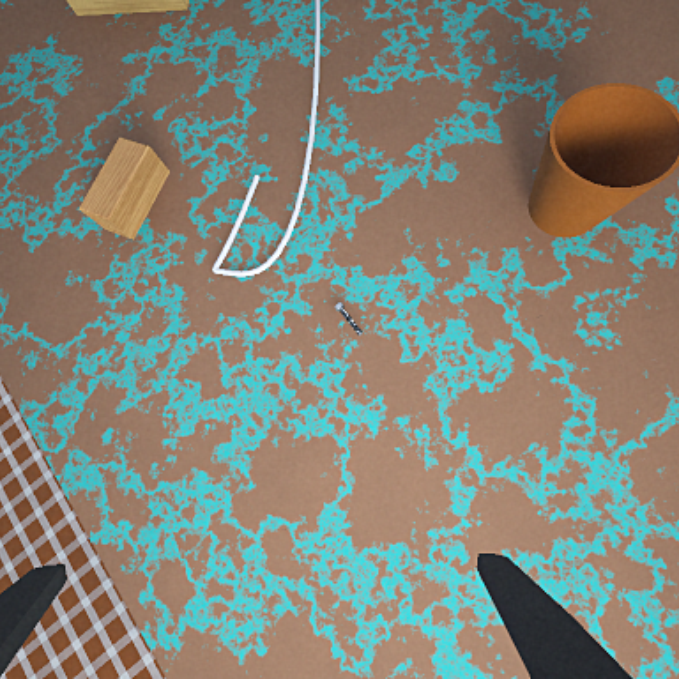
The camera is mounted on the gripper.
1. Which way and how far, horizontally and vertically, to line the fingers up with the bolt? Answer in a sentence.
Getting the TCP in line with the bolt takes 38 mm to the right and 17 mm up.
2. Say the move that gets the fingers lined up with the block seen at (126, 188). Answer in a sentence.
Aiming the tool tip at the block seen at (126, 188) without moving forward requires 159 mm to the left and 123 mm up.
3. How far must the jaws travel forward to reach the level of the bolt? Answer in a sentence.
To be level with the bolt, the gripper must still advance 282 mm.
4. In gripper-forward terms, how far away is the block seen at (126, 188) from the tips? Answer in a sentence.
The block seen at (126, 188) lies ahead of the gripper tips, along the gripper axis, by 335 mm.
5. How far apart sideways are the gripper tips and the cup, and in what direction? Answer in a sentence.
Lining my fingers up with the cup takes a sideways move of 247 mm to the right.
6. In gripper coordinates, how is the surface at (145, 246) offset from the fingertips? Answer in a sentence.
The fingertips will meet the surface at (145, 246) after a gripper-frame move of 153 mm to the left, 70 mm up and 353 mm forward.
7. How far to go forward till I'm level with the cup? Answer in a sentence.
Along where the gripper points, the separation between its tips and the cup is 272 mm.
8. What vertical jog, in the end effector's frame, puts the fingertips in line with the cup? Answer in a sentence.
Measured in the wrist cam image, the cup's vertical distance from the end effector's aim line is 145 mm up.
